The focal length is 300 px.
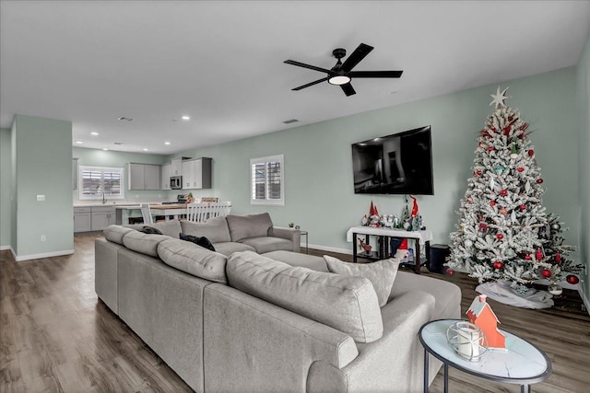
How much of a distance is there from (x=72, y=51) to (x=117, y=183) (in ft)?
24.4

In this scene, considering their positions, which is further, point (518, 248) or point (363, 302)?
point (518, 248)

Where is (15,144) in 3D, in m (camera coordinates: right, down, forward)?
(-4.94, -0.91, 5.29)

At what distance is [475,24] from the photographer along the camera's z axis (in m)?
2.60

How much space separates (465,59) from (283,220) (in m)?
4.62

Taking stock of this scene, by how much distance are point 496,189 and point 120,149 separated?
9553 mm

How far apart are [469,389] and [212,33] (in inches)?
130

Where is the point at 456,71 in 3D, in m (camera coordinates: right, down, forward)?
(1.93, -1.50, 3.59)

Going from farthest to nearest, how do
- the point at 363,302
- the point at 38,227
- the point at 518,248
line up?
the point at 38,227, the point at 518,248, the point at 363,302

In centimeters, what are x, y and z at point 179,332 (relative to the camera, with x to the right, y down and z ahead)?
(-69, 82, 180)

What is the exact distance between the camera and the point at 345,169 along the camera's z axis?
5.62m

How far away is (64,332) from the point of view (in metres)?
2.54

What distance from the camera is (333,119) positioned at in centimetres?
579

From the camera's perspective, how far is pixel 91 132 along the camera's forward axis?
6566 millimetres

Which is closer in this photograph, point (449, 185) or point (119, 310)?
point (119, 310)

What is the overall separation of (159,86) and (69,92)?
4.29 ft

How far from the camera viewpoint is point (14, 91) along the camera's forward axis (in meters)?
4.05

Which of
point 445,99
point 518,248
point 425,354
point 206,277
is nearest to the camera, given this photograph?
point 425,354

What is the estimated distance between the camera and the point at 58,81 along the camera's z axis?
3713 mm

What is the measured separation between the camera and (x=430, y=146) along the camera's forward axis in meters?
4.25

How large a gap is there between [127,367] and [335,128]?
16.0 ft

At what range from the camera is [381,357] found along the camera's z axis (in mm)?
1137

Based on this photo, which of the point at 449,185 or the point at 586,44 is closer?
the point at 586,44
